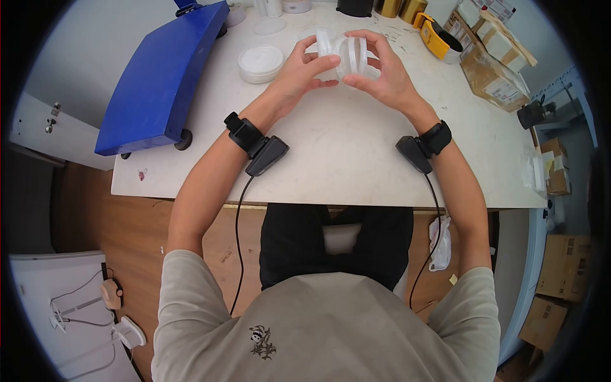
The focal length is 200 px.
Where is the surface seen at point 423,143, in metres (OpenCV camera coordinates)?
(0.186, -0.084, 0.258)

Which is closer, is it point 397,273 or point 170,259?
point 170,259

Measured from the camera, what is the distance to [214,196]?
0.269 m

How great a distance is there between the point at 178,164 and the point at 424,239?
1173 millimetres

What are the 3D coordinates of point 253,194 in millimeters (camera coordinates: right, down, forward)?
(-82, -4, 312)

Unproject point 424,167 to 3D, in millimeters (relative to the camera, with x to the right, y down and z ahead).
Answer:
(195, -48, 272)

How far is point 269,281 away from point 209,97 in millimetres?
504

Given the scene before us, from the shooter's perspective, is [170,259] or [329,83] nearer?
[170,259]

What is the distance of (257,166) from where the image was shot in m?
0.280

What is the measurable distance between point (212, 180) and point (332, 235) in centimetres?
45.8

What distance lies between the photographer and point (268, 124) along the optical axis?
27.3 centimetres

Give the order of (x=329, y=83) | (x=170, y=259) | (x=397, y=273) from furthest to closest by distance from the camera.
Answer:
1. (x=397, y=273)
2. (x=329, y=83)
3. (x=170, y=259)

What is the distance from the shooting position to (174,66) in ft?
0.780

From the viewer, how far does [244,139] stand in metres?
0.254

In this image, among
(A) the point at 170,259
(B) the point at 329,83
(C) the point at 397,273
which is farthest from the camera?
(C) the point at 397,273

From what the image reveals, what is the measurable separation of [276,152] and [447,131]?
0.263 meters

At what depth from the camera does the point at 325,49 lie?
0.205 meters

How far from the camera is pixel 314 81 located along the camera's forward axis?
288 millimetres

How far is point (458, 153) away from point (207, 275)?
0.424 m

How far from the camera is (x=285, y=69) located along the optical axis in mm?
230

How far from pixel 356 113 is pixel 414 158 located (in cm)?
12.9

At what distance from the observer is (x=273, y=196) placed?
311 mm
